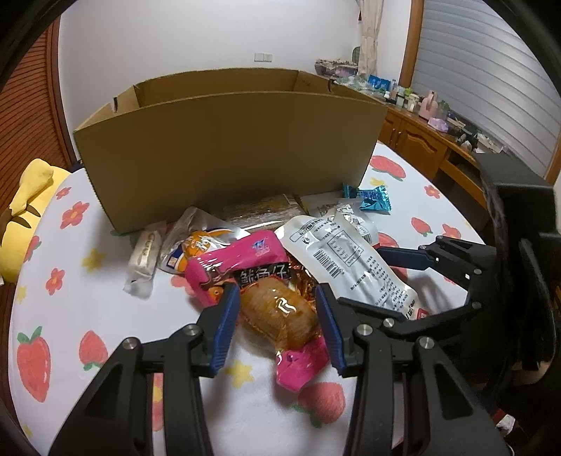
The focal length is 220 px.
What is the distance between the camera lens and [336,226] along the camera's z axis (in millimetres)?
183

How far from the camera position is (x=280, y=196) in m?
0.210

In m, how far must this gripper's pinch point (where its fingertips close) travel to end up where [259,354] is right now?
0.050

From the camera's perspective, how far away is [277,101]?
147 mm

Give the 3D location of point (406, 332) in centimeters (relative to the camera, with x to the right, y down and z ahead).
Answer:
(7.2, 5.6, 9.7)

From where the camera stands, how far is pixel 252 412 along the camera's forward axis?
0.337 feet

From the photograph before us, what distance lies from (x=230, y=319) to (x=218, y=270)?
5.2 centimetres

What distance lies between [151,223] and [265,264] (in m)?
0.129

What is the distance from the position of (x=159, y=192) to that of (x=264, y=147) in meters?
0.102

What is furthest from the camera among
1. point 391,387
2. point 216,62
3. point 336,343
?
point 216,62

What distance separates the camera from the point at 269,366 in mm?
126

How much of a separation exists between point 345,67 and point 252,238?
2.139m

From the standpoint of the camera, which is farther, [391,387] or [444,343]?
[444,343]

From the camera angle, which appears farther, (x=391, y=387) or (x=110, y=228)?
(x=110, y=228)

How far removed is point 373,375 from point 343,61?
7.551 ft

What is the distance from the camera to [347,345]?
0.068 metres

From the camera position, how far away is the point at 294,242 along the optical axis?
0.570 ft

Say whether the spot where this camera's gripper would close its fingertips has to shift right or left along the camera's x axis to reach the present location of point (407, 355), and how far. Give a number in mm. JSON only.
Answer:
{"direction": "right", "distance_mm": 48}

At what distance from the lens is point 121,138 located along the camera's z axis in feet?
0.385

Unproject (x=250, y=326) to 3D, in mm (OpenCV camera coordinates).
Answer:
(-20, 67, 145)

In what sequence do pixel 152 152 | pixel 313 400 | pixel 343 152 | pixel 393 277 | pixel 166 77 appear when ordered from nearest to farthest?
pixel 313 400 → pixel 152 152 → pixel 393 277 → pixel 343 152 → pixel 166 77

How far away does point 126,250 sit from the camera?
17.3 centimetres

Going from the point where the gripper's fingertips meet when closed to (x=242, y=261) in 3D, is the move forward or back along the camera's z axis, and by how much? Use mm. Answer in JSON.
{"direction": "forward", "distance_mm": 20}

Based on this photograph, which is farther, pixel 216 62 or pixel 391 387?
pixel 216 62

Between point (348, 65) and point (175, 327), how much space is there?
2247 millimetres

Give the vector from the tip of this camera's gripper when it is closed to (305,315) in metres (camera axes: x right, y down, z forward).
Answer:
(0.016, 0.015, -0.008)

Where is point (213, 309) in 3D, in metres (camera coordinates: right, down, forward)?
(-0.031, 0.035, 0.093)
